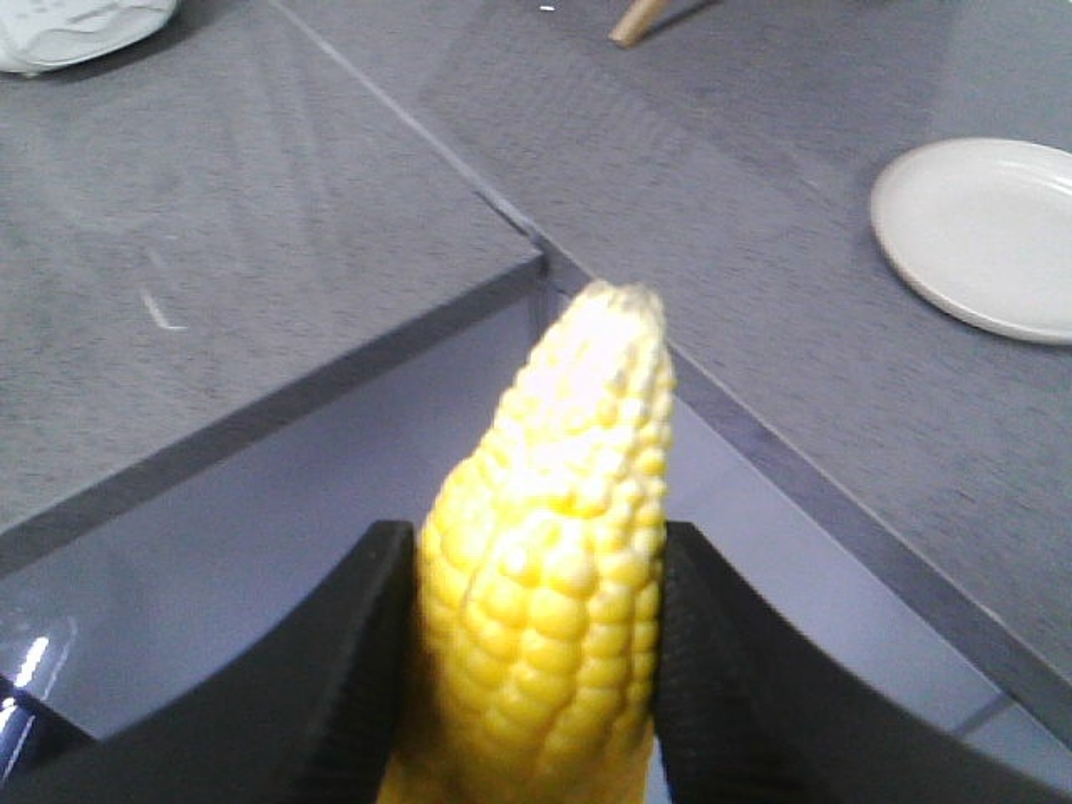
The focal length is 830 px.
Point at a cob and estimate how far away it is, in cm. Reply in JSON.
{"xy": [533, 645], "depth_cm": 9.9}
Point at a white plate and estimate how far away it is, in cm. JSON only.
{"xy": [968, 213], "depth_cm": 63.6}
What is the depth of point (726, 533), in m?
0.661
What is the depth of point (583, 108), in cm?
76.4
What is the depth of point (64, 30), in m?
0.772
